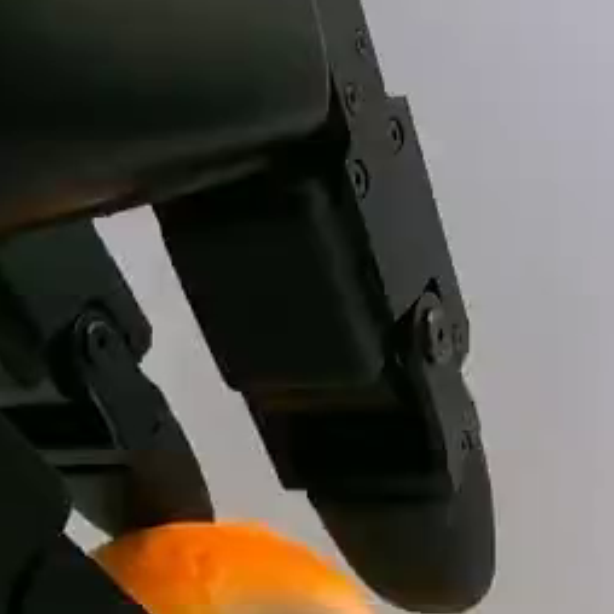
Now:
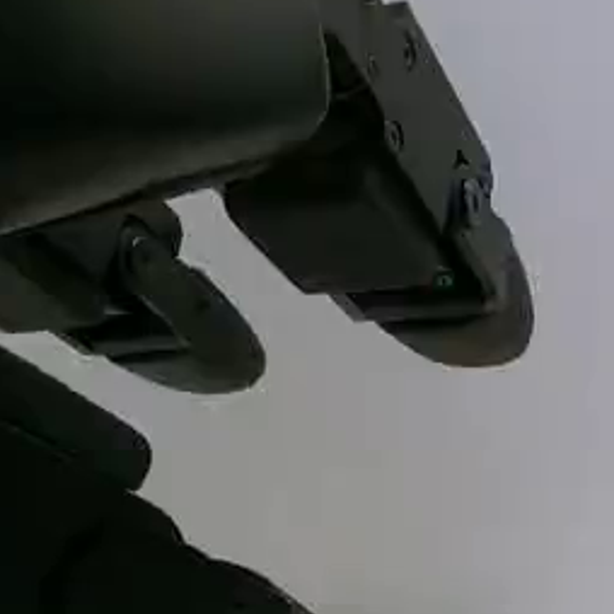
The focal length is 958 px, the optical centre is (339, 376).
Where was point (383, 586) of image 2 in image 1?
out of view
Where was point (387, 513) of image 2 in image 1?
[523, 588]
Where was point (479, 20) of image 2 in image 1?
out of view
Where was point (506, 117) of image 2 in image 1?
out of view
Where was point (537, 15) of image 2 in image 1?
out of view
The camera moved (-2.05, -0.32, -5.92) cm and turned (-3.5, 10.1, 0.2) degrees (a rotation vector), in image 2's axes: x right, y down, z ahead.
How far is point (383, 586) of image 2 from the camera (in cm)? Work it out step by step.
In image 1: out of view, so can't triangulate
Estimated depth: about 54.8 cm
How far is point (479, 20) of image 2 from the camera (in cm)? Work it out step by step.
In image 1: out of view, so can't triangulate
Estimated depth: about 50.9 cm
